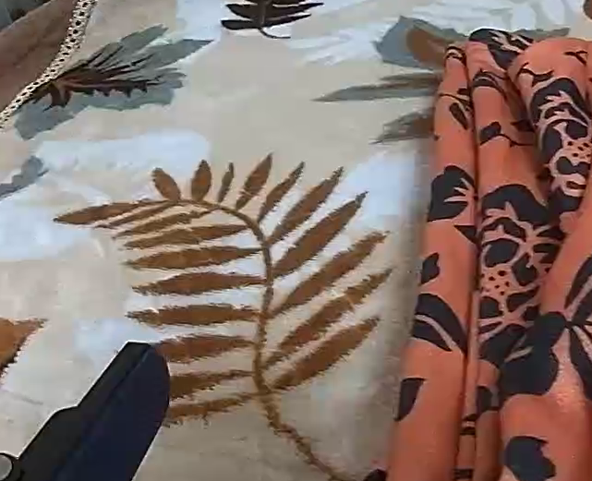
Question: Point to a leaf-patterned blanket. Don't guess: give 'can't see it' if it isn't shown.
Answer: [186, 141]

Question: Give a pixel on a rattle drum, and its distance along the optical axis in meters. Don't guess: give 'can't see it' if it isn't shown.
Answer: can't see it

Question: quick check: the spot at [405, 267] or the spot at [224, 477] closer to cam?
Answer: the spot at [224, 477]

